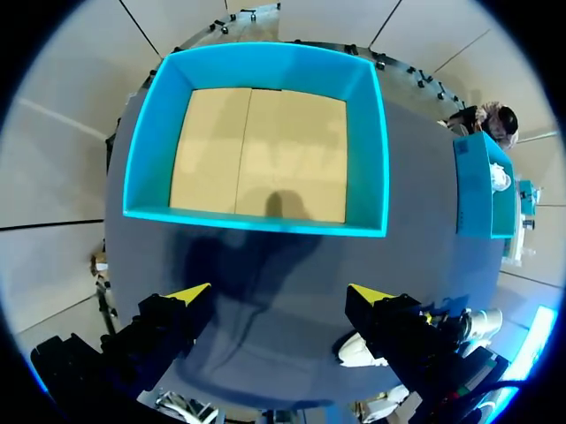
point (243, 179)-point (293, 224) closer to camera: point (293, 224)
point (164, 100)-point (197, 242) closer to camera: point (164, 100)
point (343, 329)-point (327, 69) closer to camera: point (327, 69)
d(point (197, 242), point (327, 69)): 41.7 cm
point (262, 185) observed depth: 34.6 cm
distance between point (293, 224) and point (262, 185): 14.7 cm
